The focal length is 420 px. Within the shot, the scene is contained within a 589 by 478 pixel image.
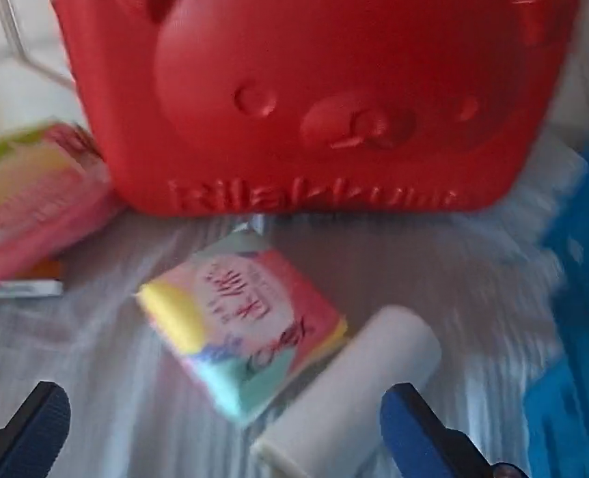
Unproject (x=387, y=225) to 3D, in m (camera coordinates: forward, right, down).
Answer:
(0.288, 0.065, -0.010)

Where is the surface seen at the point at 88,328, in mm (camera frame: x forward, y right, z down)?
(219, -118, 51)

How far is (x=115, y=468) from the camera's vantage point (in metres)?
0.171

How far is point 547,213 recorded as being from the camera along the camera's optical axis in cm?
31.7

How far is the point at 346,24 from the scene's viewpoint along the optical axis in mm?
167

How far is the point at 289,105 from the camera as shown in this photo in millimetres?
196

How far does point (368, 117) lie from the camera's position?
20.4 cm

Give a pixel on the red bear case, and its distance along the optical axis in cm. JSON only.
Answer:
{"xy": [314, 62], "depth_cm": 17.9}

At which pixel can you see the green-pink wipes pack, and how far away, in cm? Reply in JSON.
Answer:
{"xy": [7, 205], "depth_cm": 20.4}

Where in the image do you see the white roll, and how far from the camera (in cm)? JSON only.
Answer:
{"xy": [349, 402], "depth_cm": 17.0}

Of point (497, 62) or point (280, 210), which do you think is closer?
point (497, 62)

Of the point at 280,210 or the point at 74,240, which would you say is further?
the point at 280,210

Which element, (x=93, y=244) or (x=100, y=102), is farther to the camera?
(x=93, y=244)

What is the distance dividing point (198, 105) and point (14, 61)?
0.220 m

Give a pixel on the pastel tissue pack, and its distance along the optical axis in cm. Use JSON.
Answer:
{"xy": [244, 326], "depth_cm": 18.4}

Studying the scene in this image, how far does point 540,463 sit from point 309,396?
139mm

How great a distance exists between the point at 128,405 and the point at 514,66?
0.890ft

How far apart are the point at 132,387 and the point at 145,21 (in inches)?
7.17

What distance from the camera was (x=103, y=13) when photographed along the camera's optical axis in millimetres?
160

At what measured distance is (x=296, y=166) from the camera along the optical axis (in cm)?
23.4

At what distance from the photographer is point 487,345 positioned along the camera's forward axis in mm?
235
